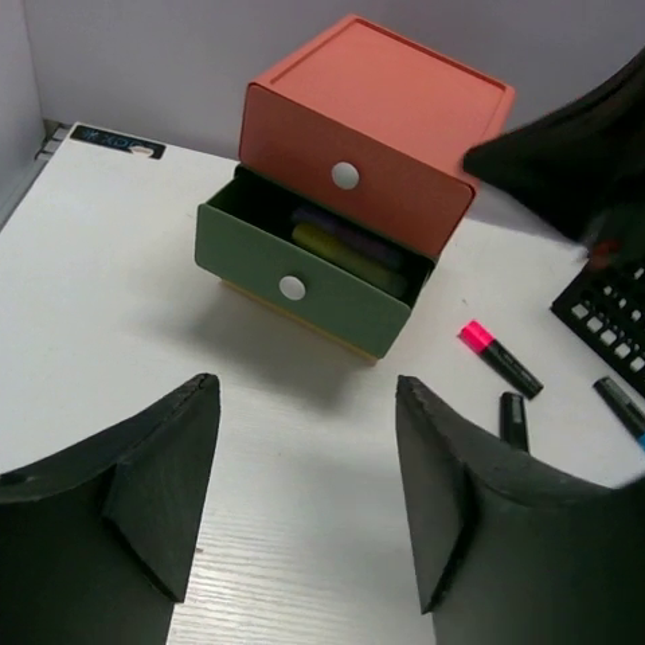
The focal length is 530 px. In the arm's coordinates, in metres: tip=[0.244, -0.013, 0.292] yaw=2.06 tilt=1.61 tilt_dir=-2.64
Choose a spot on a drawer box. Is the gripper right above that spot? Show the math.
Drawer box: pixel (366, 120)
Going straight down, the gripper lands at: (198, 620)
Gap right in the image ≈ 0.052 m
Gap up in the image ≈ 0.294 m
Image right, in the arm's axes = (cos(yaw), sin(yaw)) = (cos(2.06), sin(2.06)) = (-0.470, 0.883)
Image up, in the arm's axes = (-sin(yaw), cos(yaw)) = (-0.883, -0.470)
Move = gap right × image right + gap up × image up = 0.052 × (-0.470, 0.883) + 0.294 × (-0.883, -0.470) = (-0.284, -0.092) m
New position = tip + move = (0.244, -0.013) + (-0.284, -0.092) = (-0.040, -0.105) m
Distance to move = √((-0.284)² + (-0.092)²) = 0.299 m
Lined up (within 0.02 m)? 0.299 ≥ 0.02, so no
